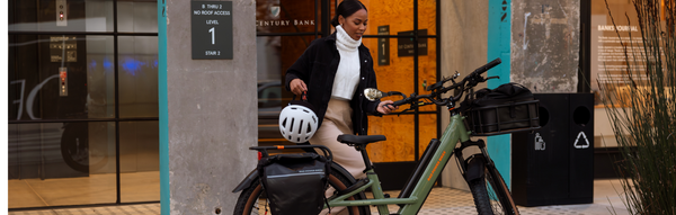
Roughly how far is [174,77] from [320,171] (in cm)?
177

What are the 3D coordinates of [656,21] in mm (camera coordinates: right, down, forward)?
(1545, -416, 3113)

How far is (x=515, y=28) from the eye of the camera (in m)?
5.95

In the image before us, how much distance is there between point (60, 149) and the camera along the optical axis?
6086 mm

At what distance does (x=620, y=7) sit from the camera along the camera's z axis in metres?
7.45

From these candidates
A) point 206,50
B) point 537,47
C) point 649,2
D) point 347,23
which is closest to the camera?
point 649,2

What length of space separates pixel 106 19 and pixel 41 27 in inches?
23.1

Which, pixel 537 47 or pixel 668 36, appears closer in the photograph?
pixel 668 36

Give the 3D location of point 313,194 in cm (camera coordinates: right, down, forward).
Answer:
(-12, 43, 316)

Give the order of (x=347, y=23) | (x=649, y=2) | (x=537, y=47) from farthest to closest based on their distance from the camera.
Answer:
1. (x=537, y=47)
2. (x=347, y=23)
3. (x=649, y=2)

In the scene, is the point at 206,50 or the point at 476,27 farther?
the point at 476,27

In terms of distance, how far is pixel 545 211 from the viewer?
18.2ft

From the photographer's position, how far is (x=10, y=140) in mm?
5980

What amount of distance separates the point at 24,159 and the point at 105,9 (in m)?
1.61

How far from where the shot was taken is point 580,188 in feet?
19.1

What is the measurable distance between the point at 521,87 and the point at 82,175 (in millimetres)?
4441

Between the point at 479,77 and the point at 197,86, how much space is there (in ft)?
6.78

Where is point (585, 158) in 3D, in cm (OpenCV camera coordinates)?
(224, 46, 580)

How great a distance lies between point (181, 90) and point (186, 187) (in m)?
0.69

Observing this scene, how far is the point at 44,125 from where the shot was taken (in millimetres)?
5980

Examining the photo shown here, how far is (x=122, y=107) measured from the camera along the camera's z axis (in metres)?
6.16

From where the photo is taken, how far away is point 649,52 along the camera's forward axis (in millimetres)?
3215
